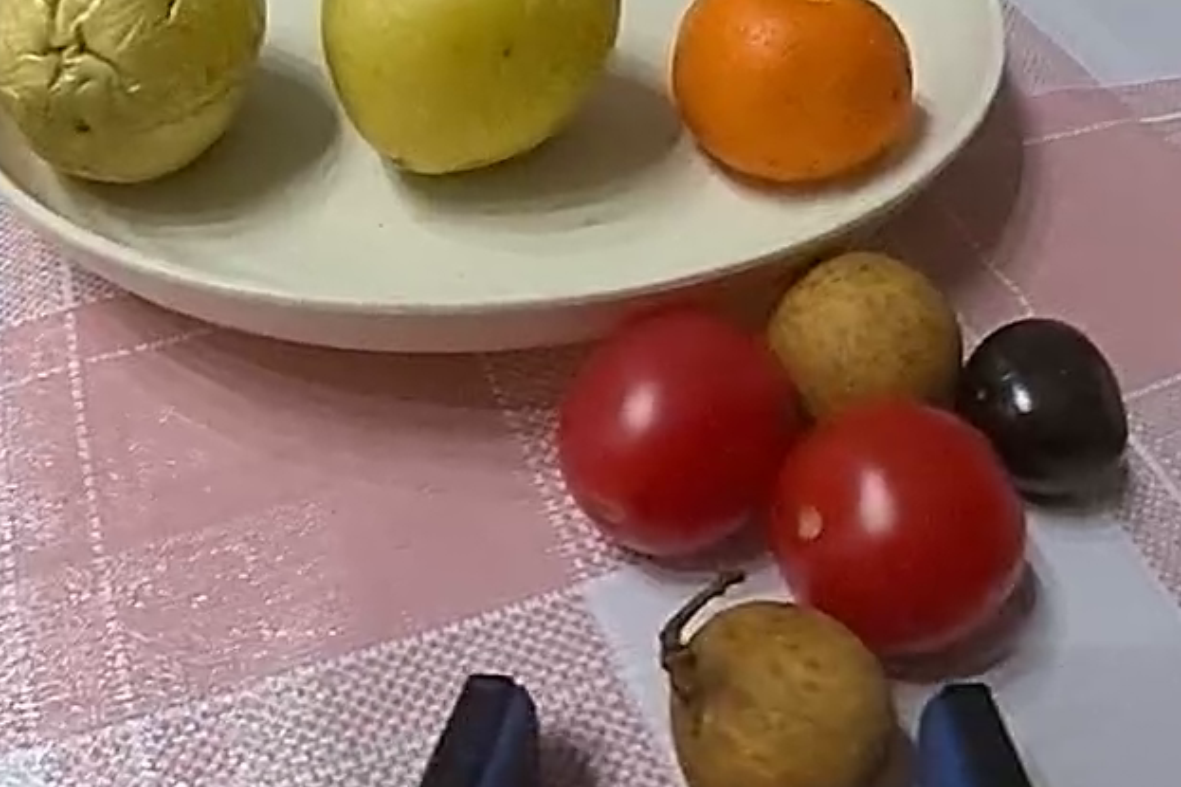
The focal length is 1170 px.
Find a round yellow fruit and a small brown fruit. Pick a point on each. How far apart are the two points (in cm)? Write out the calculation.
Round yellow fruit: at (471, 14), depth ≈ 15.8 cm
Small brown fruit: at (778, 723), depth ≈ 11.5 cm
Gap across the image ≈ 9.7 cm
Depth gap = 15.8 − 11.5 = 4.3 cm
Straight-line distance = √(gap across the image² + depth gap²) = √(9.7² + 4.3²) = 10.6 cm
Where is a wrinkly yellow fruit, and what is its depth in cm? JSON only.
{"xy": [127, 36], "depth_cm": 14.9}
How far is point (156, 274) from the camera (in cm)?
13.6
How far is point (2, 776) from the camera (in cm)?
11.6
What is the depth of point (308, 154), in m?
0.189
